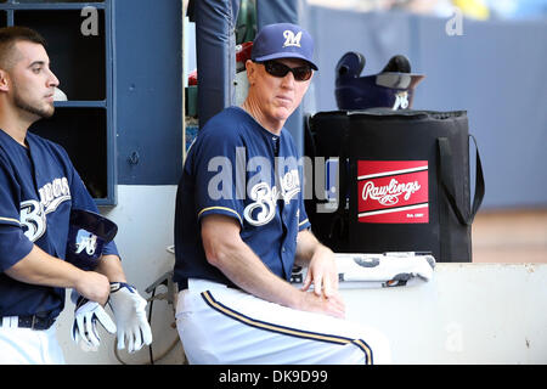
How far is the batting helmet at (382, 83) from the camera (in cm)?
727.3
